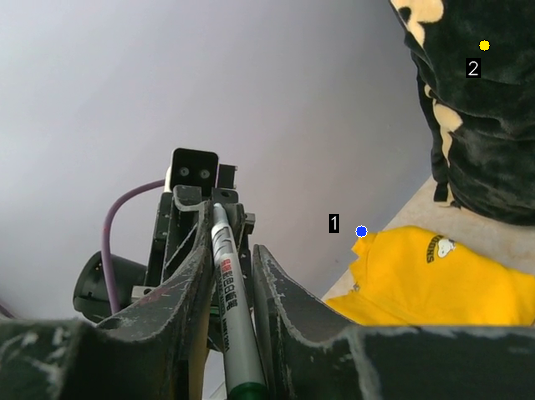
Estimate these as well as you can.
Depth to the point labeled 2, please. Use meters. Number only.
0.386
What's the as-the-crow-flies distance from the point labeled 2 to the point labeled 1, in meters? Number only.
0.458
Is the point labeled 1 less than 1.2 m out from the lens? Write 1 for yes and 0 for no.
1
